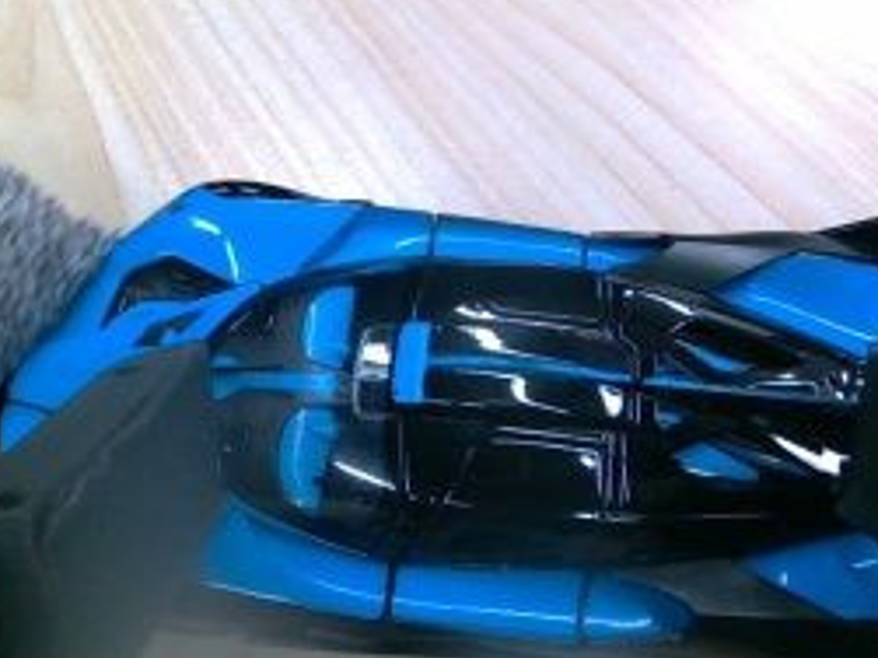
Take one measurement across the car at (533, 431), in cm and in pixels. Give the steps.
Real span ≈ 6.2 cm
Edges: (526, 655), (541, 228)
Span in pixels = √((541 - 526)² + (655 - 228)²) = 427 px
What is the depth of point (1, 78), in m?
0.16
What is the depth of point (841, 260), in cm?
11.2
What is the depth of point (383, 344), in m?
0.10
